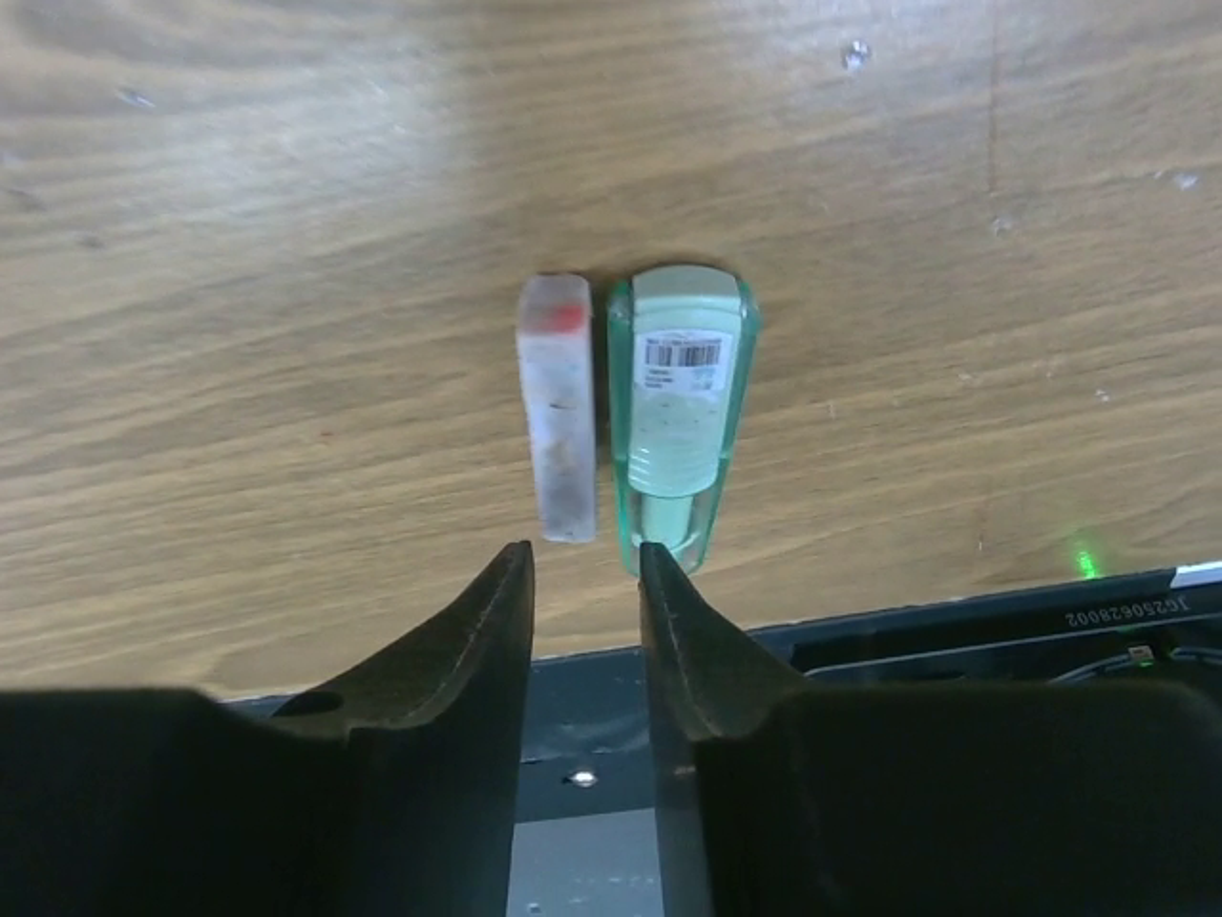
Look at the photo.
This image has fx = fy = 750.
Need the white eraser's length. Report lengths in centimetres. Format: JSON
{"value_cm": 5.2}
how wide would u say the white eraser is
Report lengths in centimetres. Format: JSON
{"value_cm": 1.2}
